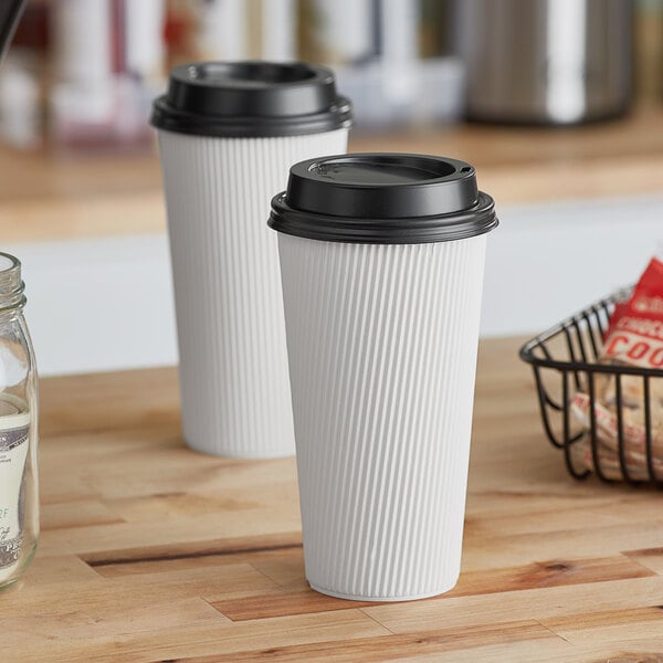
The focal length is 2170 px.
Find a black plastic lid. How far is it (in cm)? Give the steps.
Pixel: (383, 200)
Edge pixels: (273, 198), (492, 200)
Apparent span = √((492 − 273)² + (200 − 198)²) = 219 px
True span ≈ 8.6 cm
Distance = focal length × true span / apparent span = 2170 × 8.6 / 219 = 85.2 cm
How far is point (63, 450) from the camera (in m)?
1.078
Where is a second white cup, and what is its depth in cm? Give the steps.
Pixel: (235, 241)
Edge pixels: (225, 453), (245, 62)
Apparent span = √((245 − 225)² + (453 − 62)²) = 392 px
True span ≈ 19.2 cm
Distance = focal length × true span / apparent span = 2170 × 19.2 / 392 = 106.3 cm
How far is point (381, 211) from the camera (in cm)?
84.1
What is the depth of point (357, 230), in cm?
84.2
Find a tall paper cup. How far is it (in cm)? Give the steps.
Pixel: (382, 364)
Edge pixels: (382, 155), (382, 599)
Apparent span = 599 − 155 = 444 px
True span ≈ 17.8 cm
Distance = focal length × true span / apparent span = 2170 × 17.8 / 444 = 87.0 cm
